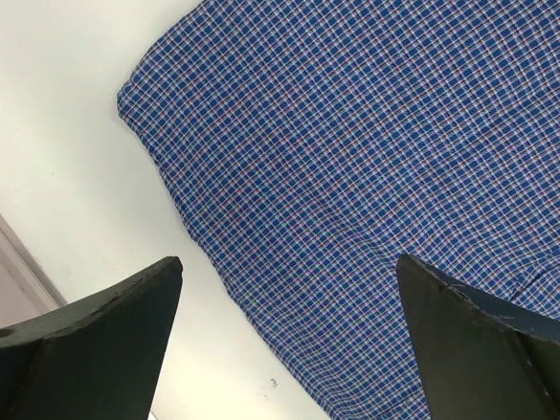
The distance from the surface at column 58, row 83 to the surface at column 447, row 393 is 11.4 inches.
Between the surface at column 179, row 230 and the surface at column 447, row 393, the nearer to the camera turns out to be the surface at column 447, row 393.
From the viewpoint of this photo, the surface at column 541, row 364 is 2.4 inches away.
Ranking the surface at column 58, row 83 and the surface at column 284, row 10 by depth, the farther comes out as the surface at column 58, row 83.
